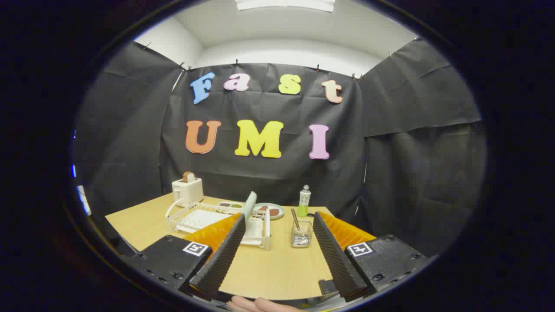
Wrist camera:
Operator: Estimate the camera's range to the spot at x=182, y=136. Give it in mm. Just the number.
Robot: 909
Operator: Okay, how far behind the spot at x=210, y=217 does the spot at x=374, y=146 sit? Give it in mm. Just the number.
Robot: 350
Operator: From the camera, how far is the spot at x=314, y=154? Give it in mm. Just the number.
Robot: 995
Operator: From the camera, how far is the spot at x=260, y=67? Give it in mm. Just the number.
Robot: 975
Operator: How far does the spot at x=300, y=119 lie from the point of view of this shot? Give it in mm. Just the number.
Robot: 1008
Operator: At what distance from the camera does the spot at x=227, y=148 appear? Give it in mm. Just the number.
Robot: 971
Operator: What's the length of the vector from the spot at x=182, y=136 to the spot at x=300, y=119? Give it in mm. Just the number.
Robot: 956
